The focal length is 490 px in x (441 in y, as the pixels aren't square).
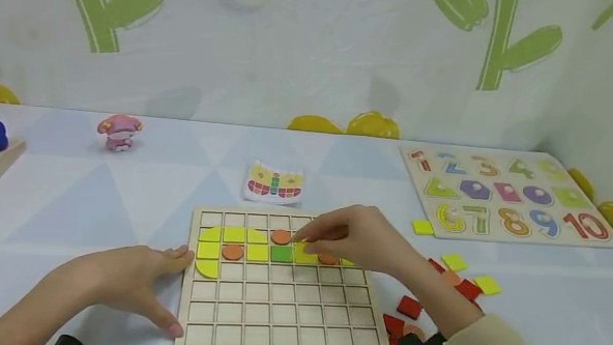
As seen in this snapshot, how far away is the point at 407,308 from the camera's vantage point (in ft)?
1.834

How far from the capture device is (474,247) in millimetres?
665

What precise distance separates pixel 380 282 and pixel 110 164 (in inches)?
15.95

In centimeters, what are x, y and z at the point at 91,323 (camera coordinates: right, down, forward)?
(-21.0, 16.4, 47.2)

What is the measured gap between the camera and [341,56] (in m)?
0.759

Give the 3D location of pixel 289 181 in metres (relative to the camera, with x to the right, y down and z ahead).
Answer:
(-0.025, 0.015, 0.704)

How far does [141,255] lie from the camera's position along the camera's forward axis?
463mm

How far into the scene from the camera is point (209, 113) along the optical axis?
79.4 cm

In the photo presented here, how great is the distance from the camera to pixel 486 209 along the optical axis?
0.723m

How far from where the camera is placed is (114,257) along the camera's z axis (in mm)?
435

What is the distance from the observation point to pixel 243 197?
0.661 m

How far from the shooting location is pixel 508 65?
0.792m

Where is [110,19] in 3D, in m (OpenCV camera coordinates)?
(-0.278, -0.239, 0.680)

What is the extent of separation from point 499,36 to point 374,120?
0.791 feet

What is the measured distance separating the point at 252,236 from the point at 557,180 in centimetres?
53.9
